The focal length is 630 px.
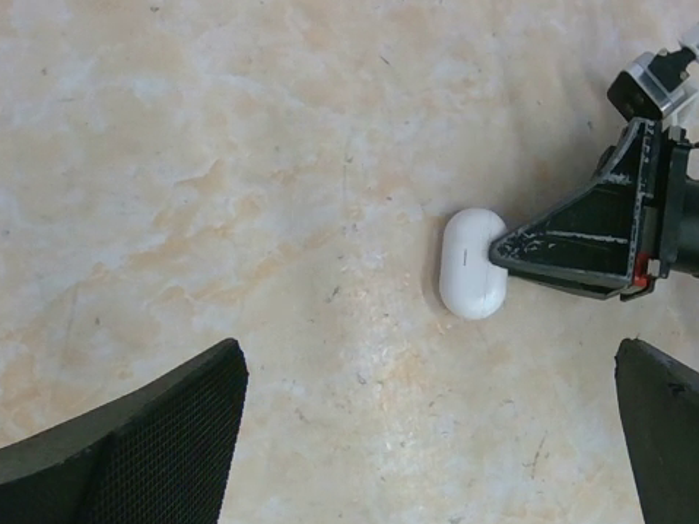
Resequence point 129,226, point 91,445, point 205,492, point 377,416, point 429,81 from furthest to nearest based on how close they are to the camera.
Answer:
point 429,81 → point 377,416 → point 129,226 → point 205,492 → point 91,445

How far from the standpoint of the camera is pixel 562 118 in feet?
1.395

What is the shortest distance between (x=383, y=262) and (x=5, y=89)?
0.207m

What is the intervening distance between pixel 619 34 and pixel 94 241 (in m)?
0.381

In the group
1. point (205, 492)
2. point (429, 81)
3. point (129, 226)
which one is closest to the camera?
point (205, 492)

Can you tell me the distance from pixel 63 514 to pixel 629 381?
0.108m

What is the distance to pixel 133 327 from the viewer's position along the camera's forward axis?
332mm

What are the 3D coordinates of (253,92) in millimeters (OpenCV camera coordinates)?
(-52, -94, 360)

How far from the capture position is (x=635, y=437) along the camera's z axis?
0.415ft

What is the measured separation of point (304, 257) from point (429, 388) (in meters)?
0.109

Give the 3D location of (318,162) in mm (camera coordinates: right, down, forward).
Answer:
(-16, -57, 369)

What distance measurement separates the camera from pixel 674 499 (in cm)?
10.4

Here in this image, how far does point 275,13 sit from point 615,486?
375mm

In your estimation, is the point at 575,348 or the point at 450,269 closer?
the point at 450,269

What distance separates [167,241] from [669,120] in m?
0.312

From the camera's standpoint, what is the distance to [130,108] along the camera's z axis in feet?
1.118

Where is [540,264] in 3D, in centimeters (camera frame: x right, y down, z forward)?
(11.1, 0.2, 35.4)

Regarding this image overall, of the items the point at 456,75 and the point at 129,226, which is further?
the point at 456,75

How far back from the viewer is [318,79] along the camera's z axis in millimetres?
373

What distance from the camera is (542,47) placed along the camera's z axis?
0.425 metres

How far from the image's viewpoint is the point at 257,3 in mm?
366

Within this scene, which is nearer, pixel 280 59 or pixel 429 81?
pixel 280 59

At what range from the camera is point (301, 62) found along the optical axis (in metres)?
0.371
